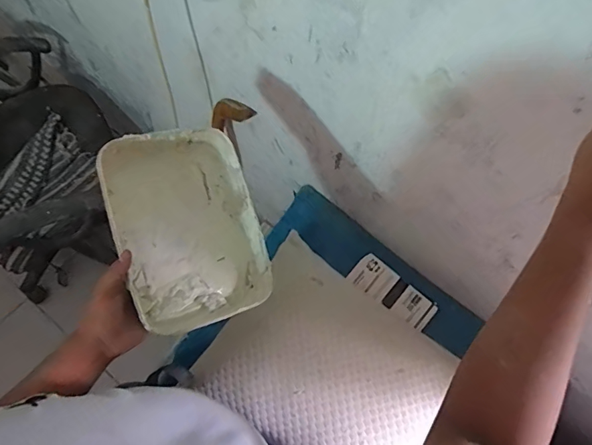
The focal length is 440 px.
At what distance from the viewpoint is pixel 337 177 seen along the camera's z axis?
0.937 m

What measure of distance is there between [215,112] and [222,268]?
0.476 m

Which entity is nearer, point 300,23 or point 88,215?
point 300,23

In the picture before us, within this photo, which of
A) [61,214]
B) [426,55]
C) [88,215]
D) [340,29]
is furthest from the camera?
[88,215]

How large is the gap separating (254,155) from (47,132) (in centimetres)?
72.4

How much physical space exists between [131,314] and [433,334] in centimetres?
63.1

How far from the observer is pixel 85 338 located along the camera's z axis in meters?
0.532

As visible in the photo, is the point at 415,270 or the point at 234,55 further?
the point at 415,270

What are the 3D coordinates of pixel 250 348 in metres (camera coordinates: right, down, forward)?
(-0.076, 0.209, 0.737)

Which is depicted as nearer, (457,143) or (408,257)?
(457,143)

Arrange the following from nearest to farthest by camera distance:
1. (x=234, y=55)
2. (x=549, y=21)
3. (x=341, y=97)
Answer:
(x=549, y=21)
(x=341, y=97)
(x=234, y=55)

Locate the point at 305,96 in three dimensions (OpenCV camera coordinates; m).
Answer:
(0.016, -0.221, 0.774)

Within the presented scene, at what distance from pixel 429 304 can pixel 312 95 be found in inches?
19.78

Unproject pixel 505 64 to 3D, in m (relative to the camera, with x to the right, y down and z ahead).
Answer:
(0.232, -0.175, 0.492)

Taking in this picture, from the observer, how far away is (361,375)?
719mm

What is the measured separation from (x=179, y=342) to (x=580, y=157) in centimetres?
79.0

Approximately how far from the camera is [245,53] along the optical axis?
811 millimetres

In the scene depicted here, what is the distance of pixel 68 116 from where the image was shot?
1.426 m

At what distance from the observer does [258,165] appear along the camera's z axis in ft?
3.583

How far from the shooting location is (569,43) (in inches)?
16.92

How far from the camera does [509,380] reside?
14.72 inches

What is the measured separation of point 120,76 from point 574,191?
148.9 cm

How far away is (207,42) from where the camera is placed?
84.0 centimetres
